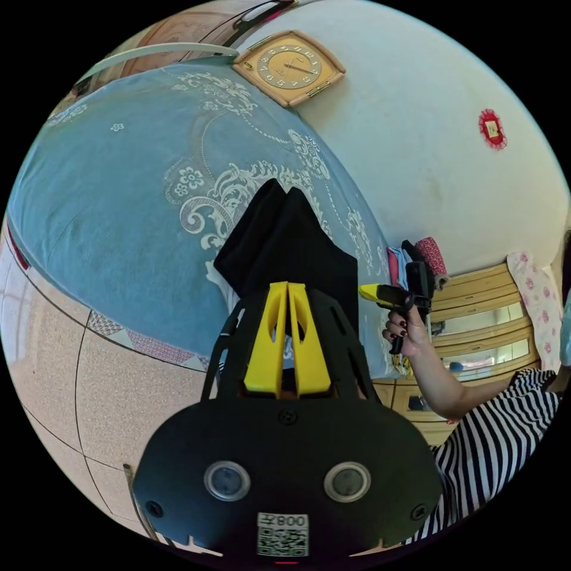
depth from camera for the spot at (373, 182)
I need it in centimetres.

83.3 centimetres

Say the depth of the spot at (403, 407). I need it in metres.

1.256 metres

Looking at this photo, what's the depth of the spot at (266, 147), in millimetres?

335 millimetres

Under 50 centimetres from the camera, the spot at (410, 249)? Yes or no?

No

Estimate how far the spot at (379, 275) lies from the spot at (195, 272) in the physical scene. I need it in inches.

34.8 inches

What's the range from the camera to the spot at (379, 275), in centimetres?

82.4 centimetres

